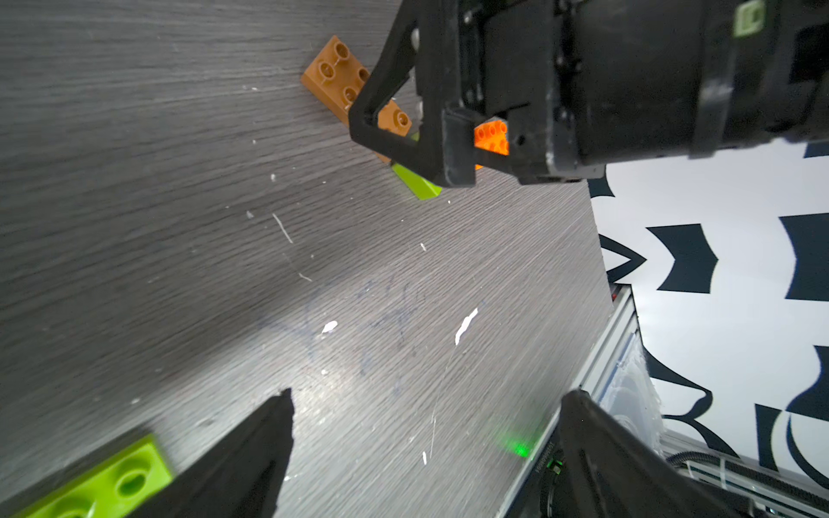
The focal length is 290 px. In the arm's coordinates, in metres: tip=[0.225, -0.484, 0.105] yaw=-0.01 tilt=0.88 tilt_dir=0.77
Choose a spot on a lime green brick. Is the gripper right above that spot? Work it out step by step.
Lime green brick: at (110, 490)
Spot straight below the gripper: (321, 362)
Gap right in the picture ≈ -0.078 m
Gap up in the picture ≈ -0.028 m
Picture right, in the arm's axes = (cos(yaw), sin(yaw)) = (cos(-0.01), sin(-0.01)) = (1.000, -0.010)
Picture up, in the arm's axes = (-sin(yaw), cos(yaw)) = (0.010, 1.000)
Move = gap right × picture right + gap up × picture up = -0.078 × (1.000, -0.010) + (-0.028) × (0.010, 1.000) = (-0.078, -0.027) m
New position = tip + move = (0.225, -0.484) + (-0.078, -0.027) = (0.147, -0.511) m
Length of the move = √((-0.078)² + (-0.027)²) = 0.083 m
Lined up (within 0.02 m)? 0.083 ≥ 0.02, so no
